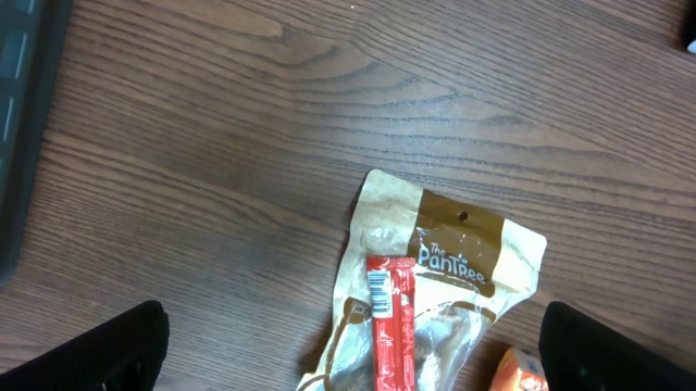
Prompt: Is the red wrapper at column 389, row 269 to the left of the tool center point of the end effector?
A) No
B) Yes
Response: A

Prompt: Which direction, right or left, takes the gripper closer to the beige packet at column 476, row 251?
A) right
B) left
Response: A

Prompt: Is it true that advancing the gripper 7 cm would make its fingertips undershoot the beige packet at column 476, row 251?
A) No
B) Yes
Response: B

